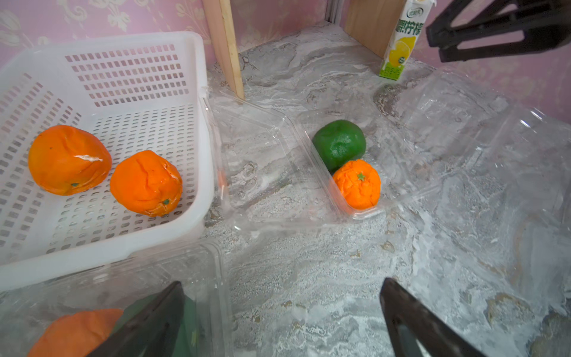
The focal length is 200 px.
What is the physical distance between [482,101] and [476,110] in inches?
1.49

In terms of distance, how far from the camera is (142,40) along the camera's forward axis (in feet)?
1.08

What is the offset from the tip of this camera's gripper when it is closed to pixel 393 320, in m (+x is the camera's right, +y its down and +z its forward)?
(0.047, 0.008, -0.010)

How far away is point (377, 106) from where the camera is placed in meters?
0.40

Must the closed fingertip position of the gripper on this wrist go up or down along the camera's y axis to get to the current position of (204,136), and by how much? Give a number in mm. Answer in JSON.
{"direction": "up", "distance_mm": 86}

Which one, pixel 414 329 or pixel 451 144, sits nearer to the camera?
pixel 414 329

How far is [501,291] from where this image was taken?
8.75 inches

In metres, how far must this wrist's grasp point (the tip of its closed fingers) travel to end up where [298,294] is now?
0.14

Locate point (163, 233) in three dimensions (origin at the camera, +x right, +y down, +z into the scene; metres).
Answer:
(-0.088, 0.040, 0.146)

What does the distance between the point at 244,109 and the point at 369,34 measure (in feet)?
1.29

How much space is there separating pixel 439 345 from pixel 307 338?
17.3 centimetres

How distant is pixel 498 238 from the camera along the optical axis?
25.6cm

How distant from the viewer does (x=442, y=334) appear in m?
0.06

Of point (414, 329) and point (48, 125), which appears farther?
point (48, 125)

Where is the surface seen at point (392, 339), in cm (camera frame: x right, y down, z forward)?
(4.7, 6.6, 8.6)

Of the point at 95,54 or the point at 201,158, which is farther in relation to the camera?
the point at 95,54

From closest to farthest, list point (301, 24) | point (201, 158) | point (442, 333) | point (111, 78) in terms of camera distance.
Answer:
point (442, 333), point (201, 158), point (111, 78), point (301, 24)

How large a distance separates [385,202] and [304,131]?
0.17 m

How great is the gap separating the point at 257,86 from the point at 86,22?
0.30 metres

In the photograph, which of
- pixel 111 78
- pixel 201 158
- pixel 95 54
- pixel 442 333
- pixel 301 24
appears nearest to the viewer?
pixel 442 333

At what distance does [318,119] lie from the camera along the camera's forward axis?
37.9 centimetres

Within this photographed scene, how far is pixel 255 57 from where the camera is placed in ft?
1.67

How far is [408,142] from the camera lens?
1.142ft

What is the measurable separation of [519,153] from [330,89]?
1.115ft

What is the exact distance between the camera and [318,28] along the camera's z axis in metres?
0.61

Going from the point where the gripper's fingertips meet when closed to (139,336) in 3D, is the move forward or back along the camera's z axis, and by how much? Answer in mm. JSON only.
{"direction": "back", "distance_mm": 29}

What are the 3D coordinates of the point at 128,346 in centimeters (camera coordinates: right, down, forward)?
(-4.8, 5.0, 6.2)
